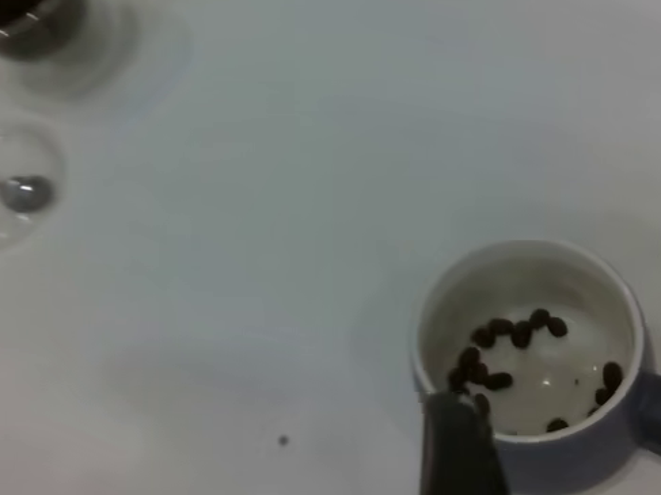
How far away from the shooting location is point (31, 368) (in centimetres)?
43.7

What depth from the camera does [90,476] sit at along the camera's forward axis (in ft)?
1.310

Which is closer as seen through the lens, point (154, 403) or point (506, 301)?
point (506, 301)

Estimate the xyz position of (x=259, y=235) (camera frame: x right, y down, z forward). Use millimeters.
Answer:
(-37, -6, 426)

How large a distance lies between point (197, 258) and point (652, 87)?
23.9cm

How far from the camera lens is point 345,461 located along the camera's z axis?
1.200ft

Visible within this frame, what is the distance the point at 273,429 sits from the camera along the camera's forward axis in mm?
382

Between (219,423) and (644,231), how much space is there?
21.1 cm

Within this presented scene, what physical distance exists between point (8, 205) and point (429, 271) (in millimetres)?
263

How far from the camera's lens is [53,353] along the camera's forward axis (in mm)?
437

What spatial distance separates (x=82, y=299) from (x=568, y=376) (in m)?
0.253

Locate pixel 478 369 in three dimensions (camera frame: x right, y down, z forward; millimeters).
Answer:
(63, 52, 357)

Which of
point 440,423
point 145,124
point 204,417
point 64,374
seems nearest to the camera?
point 440,423

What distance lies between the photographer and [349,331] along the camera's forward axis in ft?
1.282

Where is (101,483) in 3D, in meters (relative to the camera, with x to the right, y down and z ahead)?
(-0.110, 0.113, 0.396)

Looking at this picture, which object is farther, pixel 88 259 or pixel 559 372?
pixel 88 259

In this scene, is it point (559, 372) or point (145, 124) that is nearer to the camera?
point (559, 372)

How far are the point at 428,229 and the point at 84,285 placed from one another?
0.624 ft

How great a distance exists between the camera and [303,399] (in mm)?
383

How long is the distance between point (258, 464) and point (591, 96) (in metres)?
0.236

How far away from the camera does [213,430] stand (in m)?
0.390

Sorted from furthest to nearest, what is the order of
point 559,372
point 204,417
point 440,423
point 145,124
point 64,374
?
1. point 145,124
2. point 64,374
3. point 204,417
4. point 559,372
5. point 440,423

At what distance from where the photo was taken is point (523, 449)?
0.895 ft
